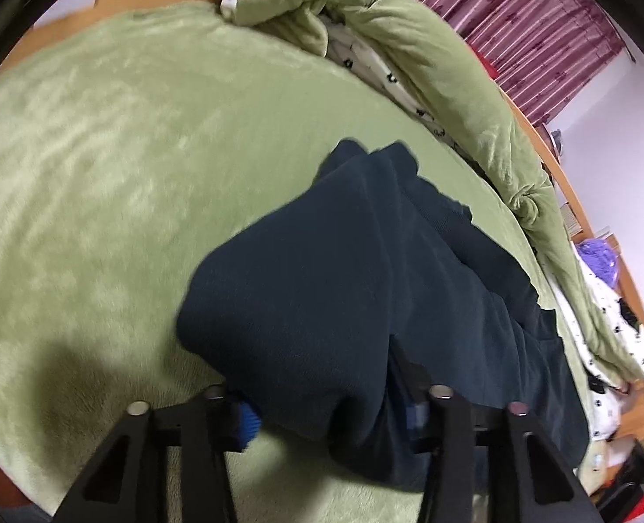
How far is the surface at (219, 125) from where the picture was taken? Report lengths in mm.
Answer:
~210 mm
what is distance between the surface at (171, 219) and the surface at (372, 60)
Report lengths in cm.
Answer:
~58.0 cm
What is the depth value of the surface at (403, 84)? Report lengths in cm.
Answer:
~48.7 cm
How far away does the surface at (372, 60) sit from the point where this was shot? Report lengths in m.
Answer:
~0.477 m
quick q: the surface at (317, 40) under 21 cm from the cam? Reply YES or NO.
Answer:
NO
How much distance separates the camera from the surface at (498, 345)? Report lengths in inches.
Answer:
~8.1 in
